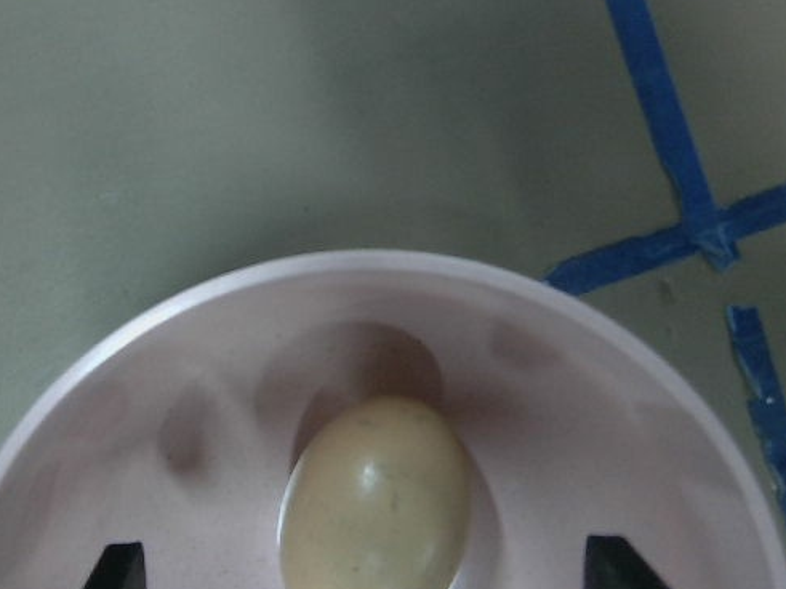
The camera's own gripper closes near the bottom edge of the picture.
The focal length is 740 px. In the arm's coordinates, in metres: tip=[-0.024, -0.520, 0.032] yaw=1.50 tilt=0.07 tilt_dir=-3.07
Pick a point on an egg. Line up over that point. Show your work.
Egg: pixel (373, 509)
Spot straight below the gripper: (359, 560)
Error right in the image: about 0.003 m
Error up in the image: about 0.011 m
Image right, in the arm's axes = (cos(yaw), sin(yaw)) = (cos(1.50), sin(1.50)) = (0.071, 0.997)
Image up, in the arm's axes = (-sin(yaw), cos(yaw)) = (-0.997, 0.071)
Move = error right * image right + error up * image up = 0.003 * (0.071, 0.997) + 0.011 * (-0.997, 0.071) = (-0.011, 0.004) m
New position = tip + move = (-0.024, -0.520) + (-0.011, 0.004) = (-0.035, -0.516) m
Distance to move = sqrt((-0.011)^2 + 0.004^2) = 0.012 m
Already lined up (within 0.02 m)? 0.012 < 0.02, so yes
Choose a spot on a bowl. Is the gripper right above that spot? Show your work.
Bowl: pixel (164, 444)
Spot straight below the gripper: (359, 560)
Error right in the image: about -0.047 m
Error up in the image: about 0.021 m
Image right, in the arm's axes = (cos(yaw), sin(yaw)) = (cos(1.50), sin(1.50)) = (0.071, 0.997)
Image up, in the arm's axes = (-sin(yaw), cos(yaw)) = (-0.997, 0.071)
Move = error right * image right + error up * image up = -0.047 * (0.071, 0.997) + 0.021 * (-0.997, 0.071) = (-0.024, -0.045) m
New position = tip + move = (-0.024, -0.520) + (-0.024, -0.045) = (-0.048, -0.565) m
Distance to move = sqrt((-0.024)^2 + (-0.045)^2) = 0.051 m
Lined up (within 0.02 m)? 0.051 >= 0.02, so no
